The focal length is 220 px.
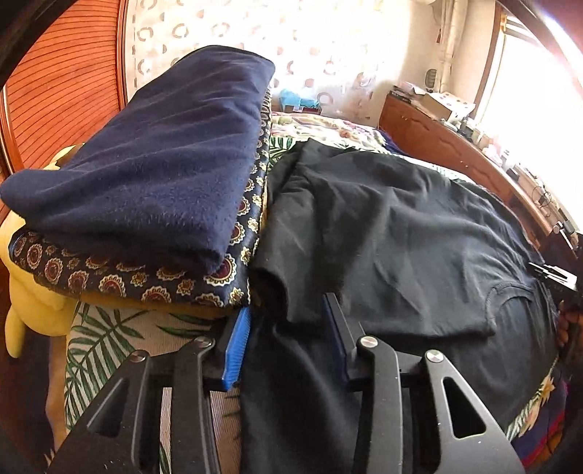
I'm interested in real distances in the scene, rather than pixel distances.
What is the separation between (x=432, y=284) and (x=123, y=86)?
121.7 cm

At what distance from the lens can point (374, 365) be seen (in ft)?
0.204

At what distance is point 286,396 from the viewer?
0.323 feet

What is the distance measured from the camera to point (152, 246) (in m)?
0.079

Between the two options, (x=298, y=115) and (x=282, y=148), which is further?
(x=298, y=115)

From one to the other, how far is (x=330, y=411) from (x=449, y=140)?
5.855 feet

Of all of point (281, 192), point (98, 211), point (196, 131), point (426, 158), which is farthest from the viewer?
point (426, 158)

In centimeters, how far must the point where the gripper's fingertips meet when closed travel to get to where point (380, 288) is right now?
6.9

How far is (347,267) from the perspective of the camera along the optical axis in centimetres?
15.0

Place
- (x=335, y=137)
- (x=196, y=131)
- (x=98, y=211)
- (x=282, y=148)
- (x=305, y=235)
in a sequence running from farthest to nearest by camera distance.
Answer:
(x=335, y=137) > (x=282, y=148) > (x=305, y=235) > (x=196, y=131) > (x=98, y=211)

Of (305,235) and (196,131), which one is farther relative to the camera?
(305,235)

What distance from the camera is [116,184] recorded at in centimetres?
8.4

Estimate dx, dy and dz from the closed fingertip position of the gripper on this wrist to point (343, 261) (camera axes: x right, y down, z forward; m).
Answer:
(0.039, -0.023, 0.022)

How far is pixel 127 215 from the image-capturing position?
2.96 inches

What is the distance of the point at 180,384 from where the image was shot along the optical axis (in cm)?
5.4

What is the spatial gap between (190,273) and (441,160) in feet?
5.908

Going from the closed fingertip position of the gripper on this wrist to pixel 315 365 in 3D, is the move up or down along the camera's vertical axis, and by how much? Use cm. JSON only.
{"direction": "down", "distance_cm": 3.1}

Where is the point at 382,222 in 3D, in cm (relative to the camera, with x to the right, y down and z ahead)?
(8.1, -2.0, 17.9)

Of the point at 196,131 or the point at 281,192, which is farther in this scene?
the point at 281,192

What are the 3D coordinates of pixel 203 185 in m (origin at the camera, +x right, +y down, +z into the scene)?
(-0.037, -0.027, 0.093)

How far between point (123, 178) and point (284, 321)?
0.114m

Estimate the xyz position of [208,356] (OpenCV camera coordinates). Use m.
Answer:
(-0.028, 0.040, 0.070)

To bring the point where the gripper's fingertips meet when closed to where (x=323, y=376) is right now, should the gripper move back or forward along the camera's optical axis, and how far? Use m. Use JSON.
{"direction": "back", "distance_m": 0.023}

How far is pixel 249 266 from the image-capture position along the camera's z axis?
10.5 cm

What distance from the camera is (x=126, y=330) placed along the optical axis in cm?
10.8

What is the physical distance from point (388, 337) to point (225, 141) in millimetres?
157

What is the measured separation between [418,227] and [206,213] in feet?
0.649
